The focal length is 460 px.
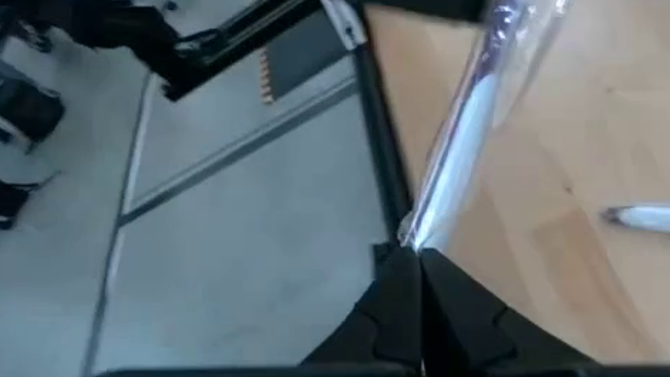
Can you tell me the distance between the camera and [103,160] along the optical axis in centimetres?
273.0

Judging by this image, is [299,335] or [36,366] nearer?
[299,335]

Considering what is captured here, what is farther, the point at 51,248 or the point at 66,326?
the point at 51,248

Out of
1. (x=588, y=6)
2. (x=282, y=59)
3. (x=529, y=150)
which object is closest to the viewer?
(x=529, y=150)

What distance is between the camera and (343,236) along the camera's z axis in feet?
4.822

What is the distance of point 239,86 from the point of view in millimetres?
2305

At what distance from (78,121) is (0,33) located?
4.459 feet

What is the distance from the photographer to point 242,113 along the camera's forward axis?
216.1 cm

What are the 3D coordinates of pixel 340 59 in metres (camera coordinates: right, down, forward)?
(0.028, -0.543, 1.947)

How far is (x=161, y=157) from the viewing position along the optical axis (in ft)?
7.775

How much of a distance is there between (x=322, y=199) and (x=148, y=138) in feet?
4.486

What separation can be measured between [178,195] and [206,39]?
5.282 ft

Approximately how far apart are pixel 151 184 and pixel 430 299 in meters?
2.383

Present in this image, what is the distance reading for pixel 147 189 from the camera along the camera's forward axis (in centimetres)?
228.0

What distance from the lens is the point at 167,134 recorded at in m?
2.454

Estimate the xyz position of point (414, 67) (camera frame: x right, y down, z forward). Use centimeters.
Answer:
(7.1, -10.6, 40.2)

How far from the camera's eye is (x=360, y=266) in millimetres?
1380
